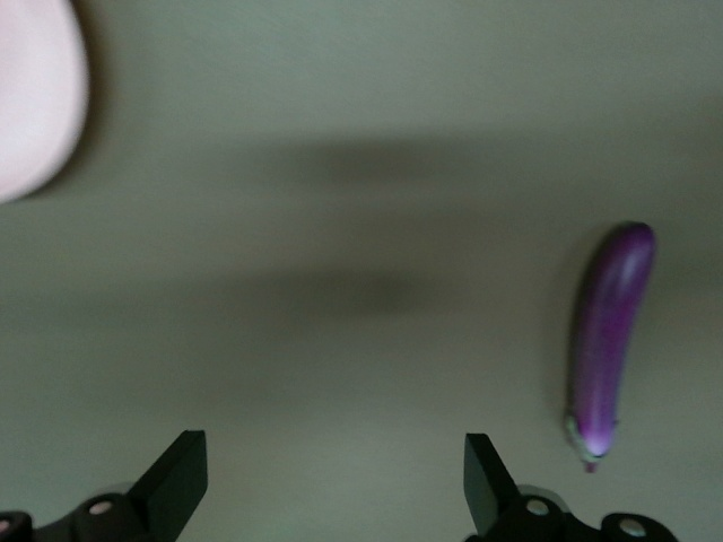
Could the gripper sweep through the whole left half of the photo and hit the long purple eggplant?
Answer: No.
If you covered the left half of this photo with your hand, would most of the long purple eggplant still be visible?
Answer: Yes.
